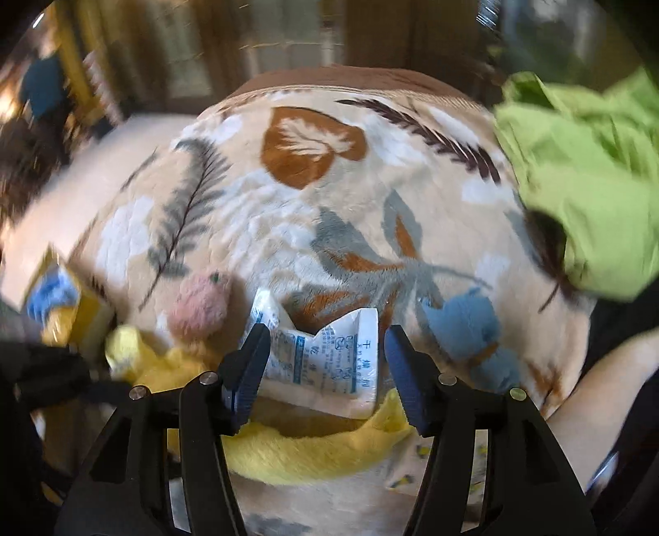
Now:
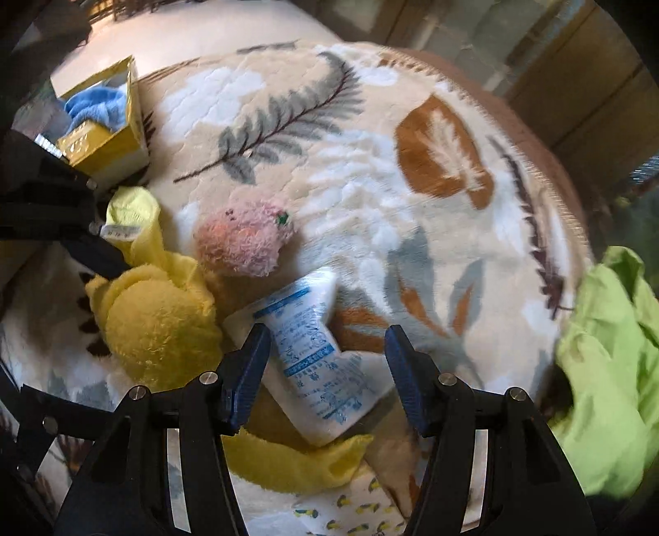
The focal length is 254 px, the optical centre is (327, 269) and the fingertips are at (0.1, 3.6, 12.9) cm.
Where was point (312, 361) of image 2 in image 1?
[299, 358]
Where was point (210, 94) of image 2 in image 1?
[123, 234]
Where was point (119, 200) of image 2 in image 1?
[111, 347]
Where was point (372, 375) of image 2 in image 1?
[353, 333]
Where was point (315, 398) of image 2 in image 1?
[330, 383]
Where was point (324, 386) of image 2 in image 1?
[325, 368]
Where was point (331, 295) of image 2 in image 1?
[277, 304]
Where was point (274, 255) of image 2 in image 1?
[220, 302]
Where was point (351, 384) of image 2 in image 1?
[342, 351]
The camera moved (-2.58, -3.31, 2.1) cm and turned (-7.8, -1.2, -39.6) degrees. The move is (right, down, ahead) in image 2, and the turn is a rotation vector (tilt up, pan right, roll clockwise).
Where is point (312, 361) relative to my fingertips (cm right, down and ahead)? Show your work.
In image 1: (299, 358)
Lens distortion: small
With the camera's turn undone = (299, 358) rotated by (7.8, 1.2, 39.6) degrees = (267, 288)
Parallax in y = 288 - 361 = -73 px
Pixels from centre = 288 - 269 = 19 px
Depth = (focal length * move down - pixels from centre * move ahead) / parallax = (254 * (-3.31) - 19 * 2.1) / (-73) = (-840.74 - 39.9) / (-73) = -880.64 / (-73) = 12.1 cm
Right of the camera ≈ -0.8 cm
Down from the camera ≈ 4.6 cm
From the fingertips = (right, down, depth) - fingertips = (-0.8, 4.6, 12.1) - (0.1, 3.6, 12.9) = (-0.9, 1.0, -0.8) cm
If I closed now, would that point be between the fingertips? yes
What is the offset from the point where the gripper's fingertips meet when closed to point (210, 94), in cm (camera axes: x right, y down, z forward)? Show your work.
In image 1: (123, 234)
Lens distortion: too large to triangulate
Estimated depth ≈ 17.2 cm
Right of the camera ≈ -10.6 cm
Down from the camera ≈ -16.0 cm
From the fingertips = (right, down, depth) - fingertips = (-10.6, -16.0, 17.2) - (0.1, 3.6, 12.9) = (-10.7, -19.6, 4.3) cm
If I closed now, would that point be between the fingertips? no
